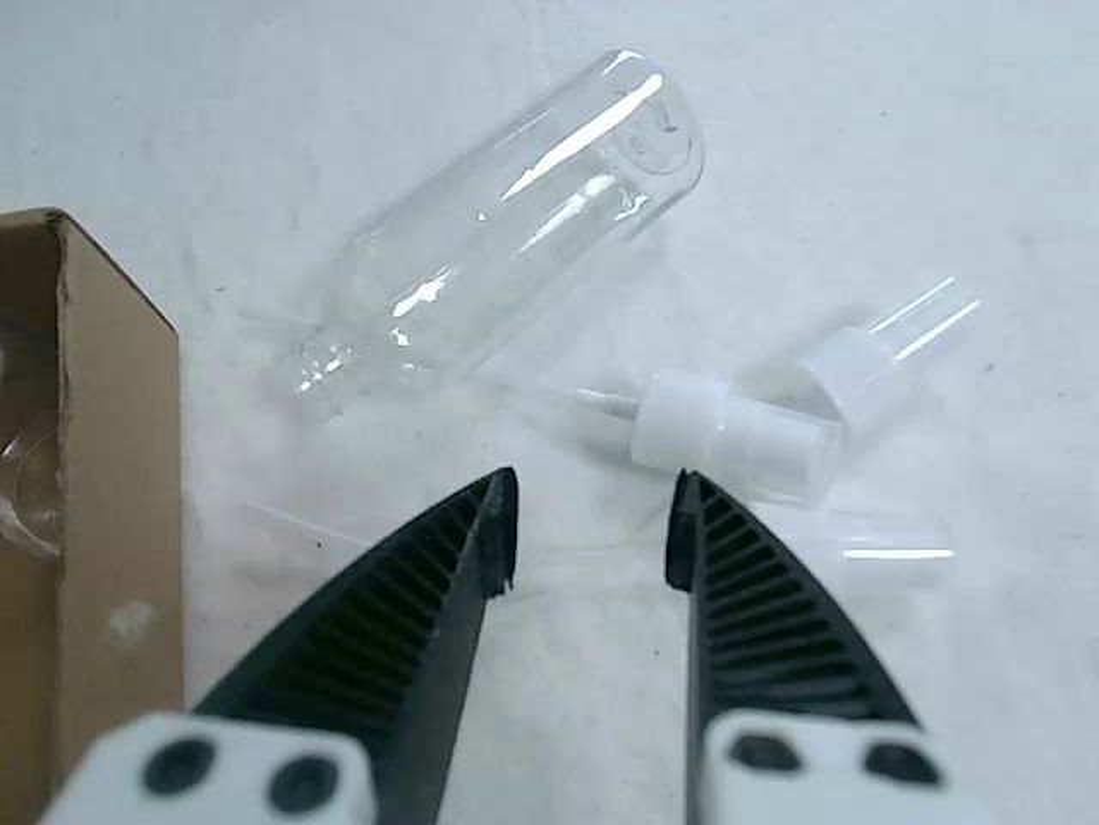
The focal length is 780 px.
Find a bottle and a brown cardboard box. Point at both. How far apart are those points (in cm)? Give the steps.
Bottle: at (443, 275), depth ≈ 21.2 cm
Brown cardboard box: at (90, 619), depth ≈ 13.6 cm
Gap in the image plane ≈ 8.9 cm
Depth gap = 21.2 - 13.6 = 7.6 cm
Distance = sqrt(gap in the image plane^2 + depth gap^2) = sqrt(8.9^2 + 7.6^2) = 11.7 cm
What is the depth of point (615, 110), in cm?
23.2
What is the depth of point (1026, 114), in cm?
22.6
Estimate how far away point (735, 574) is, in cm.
11.0
